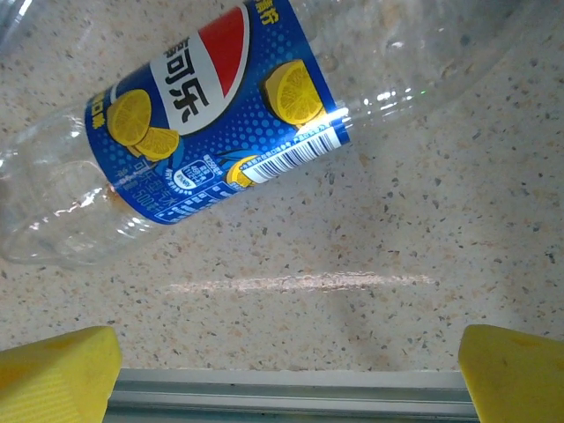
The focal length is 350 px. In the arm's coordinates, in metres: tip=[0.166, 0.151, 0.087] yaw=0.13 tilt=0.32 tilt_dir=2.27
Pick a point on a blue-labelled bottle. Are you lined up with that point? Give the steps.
Blue-labelled bottle: at (203, 115)
Going straight down, the gripper lands at: (315, 255)
Error right in the picture ≈ -0.028 m
Error up in the picture ≈ 0.061 m
Picture right, in the arm's axes = (cos(yaw), sin(yaw)) = (cos(0.13), sin(0.13)) = (0.992, 0.130)
Picture up, in the arm's axes = (-sin(yaw), cos(yaw)) = (-0.130, 0.992)
Move = error right × picture right + error up × picture up = -0.028 × (0.992, 0.130) + 0.061 × (-0.130, 0.992) = (-0.036, 0.057) m
New position = tip + move = (0.166, 0.151) + (-0.036, 0.057) = (0.130, 0.208) m
Length of the move = √((-0.036)² + 0.057²) = 0.067 m
Lined up (within 0.02 m)? 0.067 ≥ 0.02, so no
